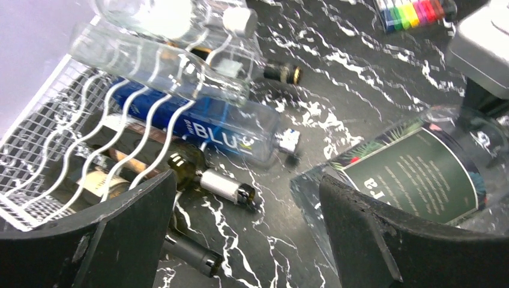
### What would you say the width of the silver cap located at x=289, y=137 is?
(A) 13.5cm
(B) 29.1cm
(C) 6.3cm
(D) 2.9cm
D

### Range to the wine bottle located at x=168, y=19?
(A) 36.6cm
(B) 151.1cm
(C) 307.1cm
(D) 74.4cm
A

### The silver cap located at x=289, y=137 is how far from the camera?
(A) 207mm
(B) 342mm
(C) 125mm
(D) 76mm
B

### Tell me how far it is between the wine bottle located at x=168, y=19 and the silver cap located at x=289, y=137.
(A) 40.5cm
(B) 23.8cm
B

